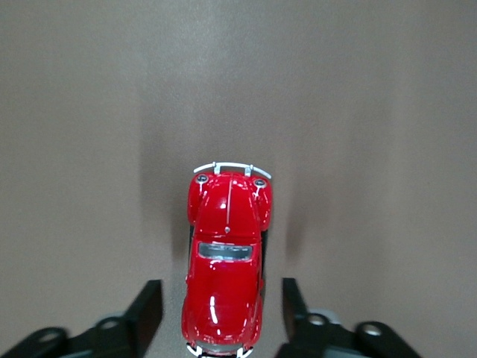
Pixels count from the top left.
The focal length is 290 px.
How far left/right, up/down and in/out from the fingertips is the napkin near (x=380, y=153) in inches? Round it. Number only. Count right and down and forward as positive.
Not in frame.

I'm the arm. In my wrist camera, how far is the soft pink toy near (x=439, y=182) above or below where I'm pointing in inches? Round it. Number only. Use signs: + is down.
No soft pink toy in view.

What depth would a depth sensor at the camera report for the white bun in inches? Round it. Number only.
Not in this picture.

